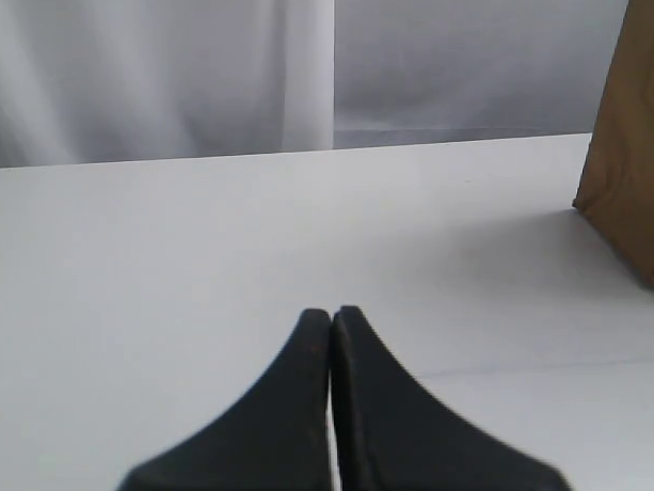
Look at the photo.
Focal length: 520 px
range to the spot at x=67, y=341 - 394 millimetres
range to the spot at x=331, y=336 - 103 millimetres
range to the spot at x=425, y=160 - 604 millimetres
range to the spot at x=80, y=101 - 647 millimetres
